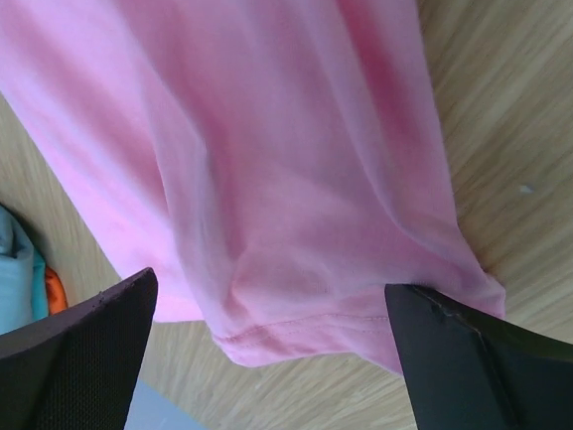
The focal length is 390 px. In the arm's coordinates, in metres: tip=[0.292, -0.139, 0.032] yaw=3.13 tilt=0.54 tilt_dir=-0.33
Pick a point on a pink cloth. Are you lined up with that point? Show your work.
Pink cloth: at (242, 142)
Spot straight below the gripper: (286, 265)
Error right in the image ≈ -0.021 m
Error up in the image ≈ 0.047 m
Image right, in the arm's axes = (cos(yaw), sin(yaw)) = (cos(3.13), sin(3.13)) = (-1.000, 0.012)
Image up, in the arm's axes = (-sin(yaw), cos(yaw)) = (-0.012, -1.000)
Move = error right · image right + error up · image up = -0.021 · (-1.000, 0.012) + 0.047 · (-0.012, -1.000) = (0.020, -0.047) m
New position = tip + move = (0.292, -0.139) + (0.020, -0.047) = (0.312, -0.186) m
Distance to move = √(0.020² + (-0.047)²) = 0.051 m
Lined up (within 0.02 m)? 0.051 ≥ 0.02, so no
